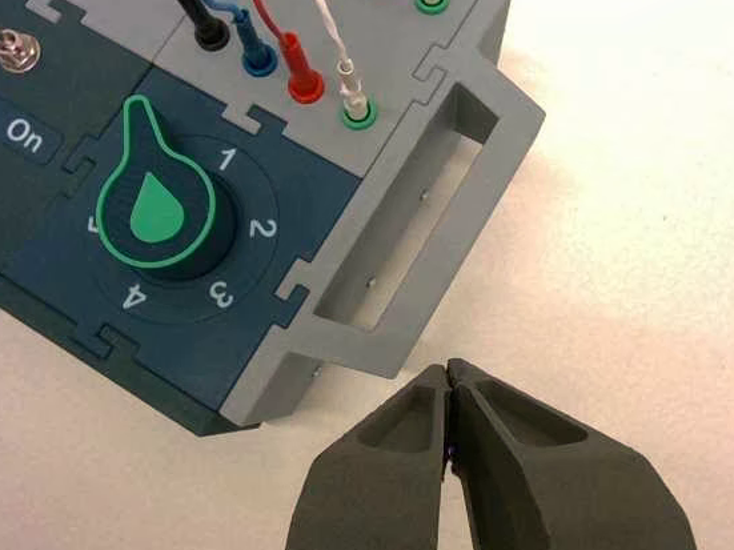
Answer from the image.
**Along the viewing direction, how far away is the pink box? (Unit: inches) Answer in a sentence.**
I can't see the pink box here.

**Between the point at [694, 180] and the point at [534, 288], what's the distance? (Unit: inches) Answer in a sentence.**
The point at [694, 180] and the point at [534, 288] are 4.1 in apart.

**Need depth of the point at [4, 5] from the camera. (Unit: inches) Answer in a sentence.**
The distance between the lens and the point at [4, 5] is 9.7 in.

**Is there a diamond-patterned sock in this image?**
nope

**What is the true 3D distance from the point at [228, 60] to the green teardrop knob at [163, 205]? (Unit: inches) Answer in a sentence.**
The point at [228, 60] and the green teardrop knob at [163, 205] sit about 2.8 in from each other.

